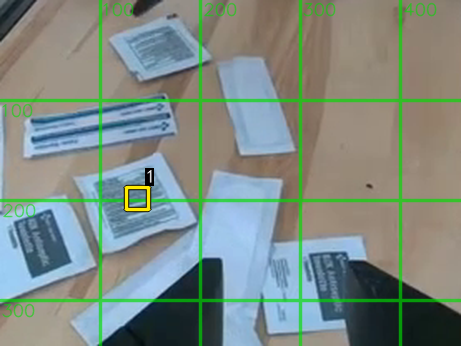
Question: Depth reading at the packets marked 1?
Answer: 293mm

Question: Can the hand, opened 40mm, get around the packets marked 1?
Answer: No

